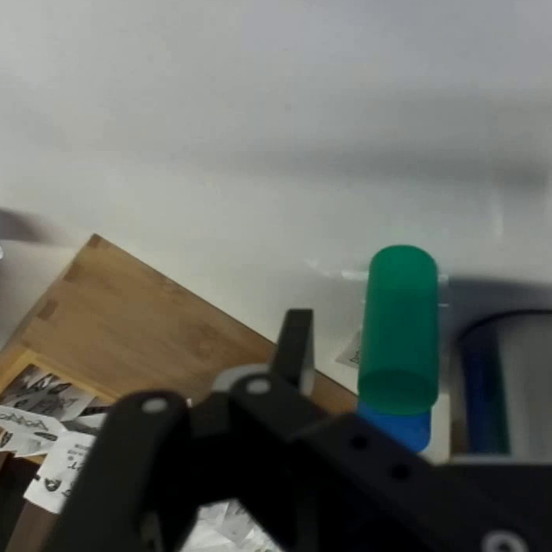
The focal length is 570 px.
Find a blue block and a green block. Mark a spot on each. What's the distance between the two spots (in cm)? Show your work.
Blue block: at (409, 427), depth ~ 22.2 cm
Green block: at (401, 332), depth ~ 21.2 cm
Offset in the image plane ~ 3.8 cm
Depth offset = 22.2 - 21.2 = 1.0 cm
Straight-line distance = sqrt(offset in the image plane**2 + depth offset**2) = sqrt(3.8**2 + 1.0**2) = 3.9 cm
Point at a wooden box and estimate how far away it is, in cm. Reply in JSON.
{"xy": [142, 318], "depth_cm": 24.0}
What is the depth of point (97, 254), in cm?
24.1
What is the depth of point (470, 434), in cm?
22.9
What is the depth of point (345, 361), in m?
0.292
